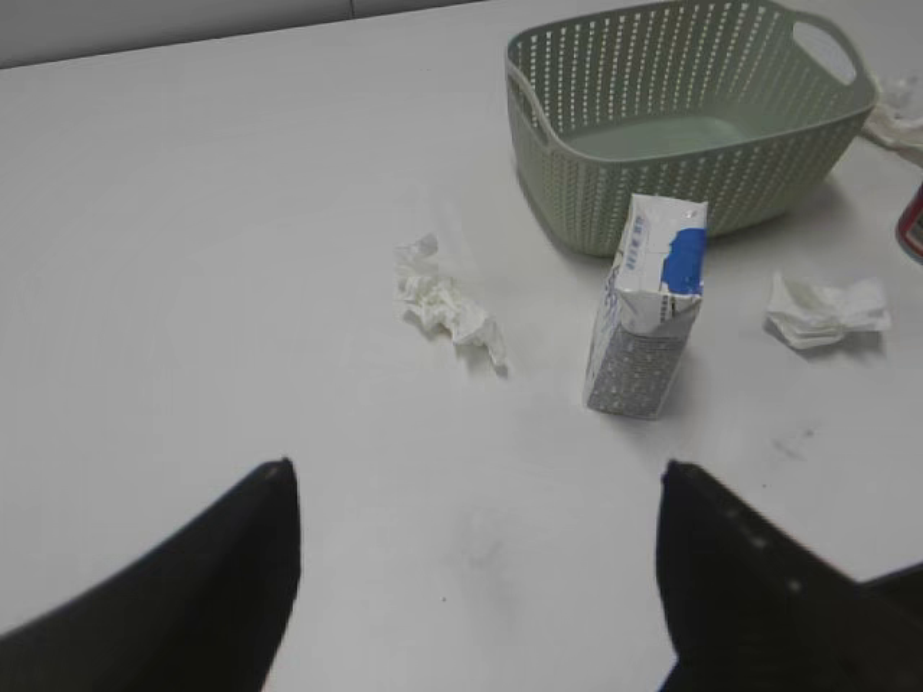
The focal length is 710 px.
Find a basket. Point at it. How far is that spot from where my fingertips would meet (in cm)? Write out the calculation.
Where the fingertips would meet: pixel (478, 515), depth ≈ 12.0 cm
Basket: pixel (687, 100), depth ≈ 54.7 cm
Forward = object depth - fingertip depth = 54.7 - 12.0 = 42.7 cm
Right of the fingertips ≈ 16.8 cm
Down from the fingertips ≈ -20.4 cm
Total distance = √(forward² + right² + down²) = √(42.7² + 16.8² + (-20.4)²) = 50.2 cm
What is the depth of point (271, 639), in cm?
10.7
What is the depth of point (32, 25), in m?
0.607
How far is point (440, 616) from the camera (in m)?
0.328
